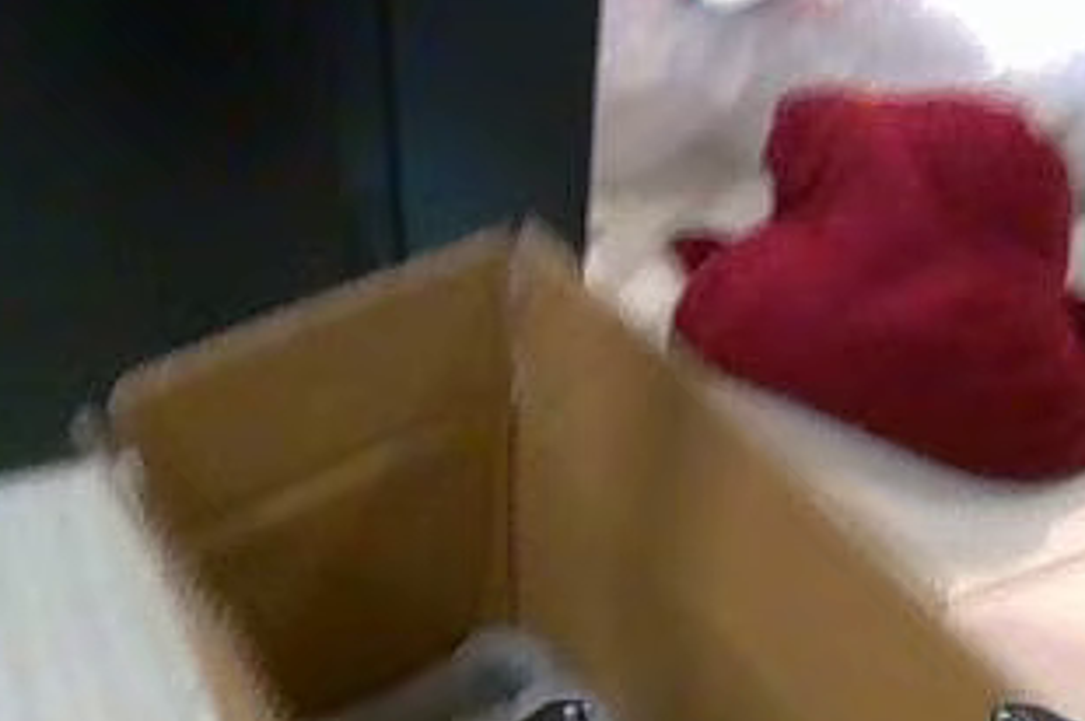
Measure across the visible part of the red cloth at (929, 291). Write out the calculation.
True span ≈ 24.1 cm
Endpoints: (871, 432), (1006, 109)
Apparent span = √((1006 - 871)² + (432 - 109)²) = 350 px
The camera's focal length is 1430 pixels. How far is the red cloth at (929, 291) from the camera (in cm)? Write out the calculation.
Depth = focal length × true span / apparent span = 1430 × 24.1 / 350 = 98.5 cm
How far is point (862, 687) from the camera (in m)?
0.504
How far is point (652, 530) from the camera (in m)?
0.580
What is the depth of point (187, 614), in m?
0.493
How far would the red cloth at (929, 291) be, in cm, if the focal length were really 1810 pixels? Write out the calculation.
Depth = focal length × true span / apparent span = 1810 × 24.1 / 350 = 124.6 cm
